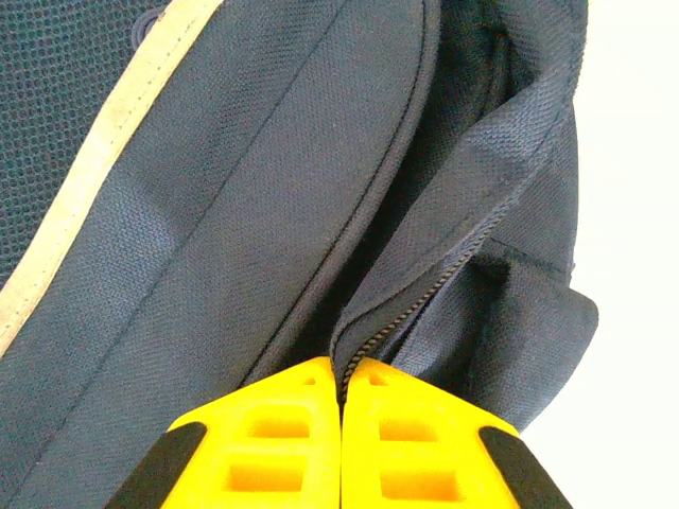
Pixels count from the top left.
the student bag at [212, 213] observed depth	9.3 centimetres
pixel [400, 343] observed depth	10.2 centimetres
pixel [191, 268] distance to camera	9.3 centimetres
